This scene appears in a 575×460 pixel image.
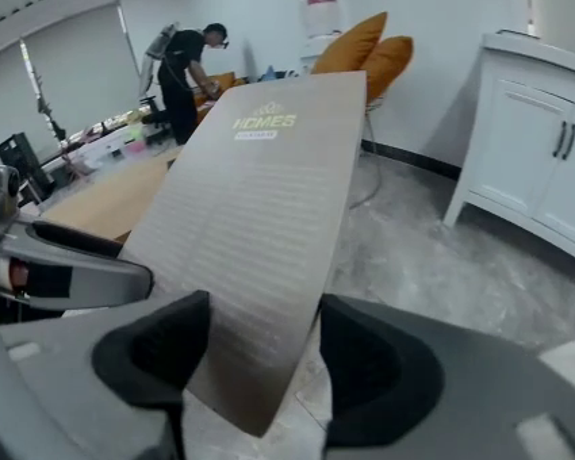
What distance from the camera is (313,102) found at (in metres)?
0.124

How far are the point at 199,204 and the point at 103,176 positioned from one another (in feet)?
10.113

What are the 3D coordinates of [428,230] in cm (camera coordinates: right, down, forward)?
(64.6, 1.9, 86.8)

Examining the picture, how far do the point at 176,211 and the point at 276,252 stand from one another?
75mm

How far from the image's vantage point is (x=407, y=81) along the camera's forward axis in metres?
0.966

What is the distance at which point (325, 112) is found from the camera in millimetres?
119

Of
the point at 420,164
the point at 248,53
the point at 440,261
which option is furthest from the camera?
the point at 248,53

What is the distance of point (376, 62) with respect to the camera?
0.548 m

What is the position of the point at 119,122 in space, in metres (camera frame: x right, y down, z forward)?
(-2.971, -1.836, 2.613)

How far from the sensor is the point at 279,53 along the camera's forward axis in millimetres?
1497

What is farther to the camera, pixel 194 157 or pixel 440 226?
pixel 440 226

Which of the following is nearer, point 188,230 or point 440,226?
point 188,230

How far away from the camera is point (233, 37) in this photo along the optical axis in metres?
1.733

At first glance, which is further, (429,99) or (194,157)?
(429,99)

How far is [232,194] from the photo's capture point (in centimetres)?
11.8

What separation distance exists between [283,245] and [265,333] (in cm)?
4.3

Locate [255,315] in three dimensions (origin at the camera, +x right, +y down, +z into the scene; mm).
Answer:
(-15, 42, 97)

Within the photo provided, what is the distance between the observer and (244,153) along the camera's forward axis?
0.410 ft

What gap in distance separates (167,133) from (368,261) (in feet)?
11.938

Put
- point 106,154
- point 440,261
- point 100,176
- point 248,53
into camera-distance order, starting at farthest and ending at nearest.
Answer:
point 106,154 > point 100,176 > point 248,53 > point 440,261

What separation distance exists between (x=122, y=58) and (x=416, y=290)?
181.54 inches

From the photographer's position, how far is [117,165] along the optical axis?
2.254 m

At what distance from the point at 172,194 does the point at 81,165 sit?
367.4 centimetres
